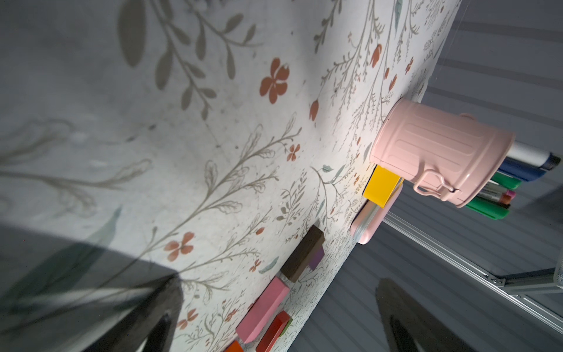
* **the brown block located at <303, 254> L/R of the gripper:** Right
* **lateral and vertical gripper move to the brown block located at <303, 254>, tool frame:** 0.024 m to the right / 0.080 m down
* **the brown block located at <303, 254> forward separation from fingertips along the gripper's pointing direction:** 0.093 m
